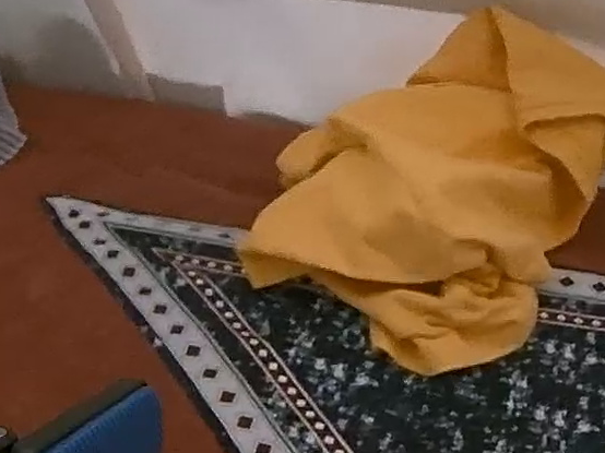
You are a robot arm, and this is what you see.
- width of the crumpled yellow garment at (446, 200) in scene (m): 0.181
